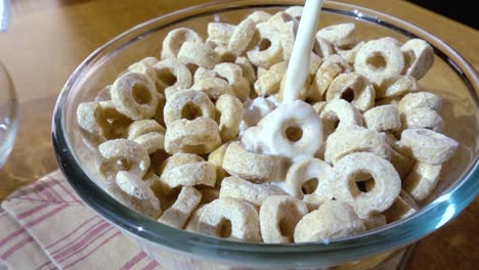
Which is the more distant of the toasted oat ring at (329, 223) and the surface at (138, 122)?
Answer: I think the surface at (138, 122).
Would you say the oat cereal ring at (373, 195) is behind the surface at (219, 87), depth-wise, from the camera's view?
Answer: no
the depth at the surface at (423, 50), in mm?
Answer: About 237 mm.
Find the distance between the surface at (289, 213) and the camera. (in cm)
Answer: I'd say 19.0 cm.
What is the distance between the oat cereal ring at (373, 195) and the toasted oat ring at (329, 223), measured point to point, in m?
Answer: Just about 0.019 m.
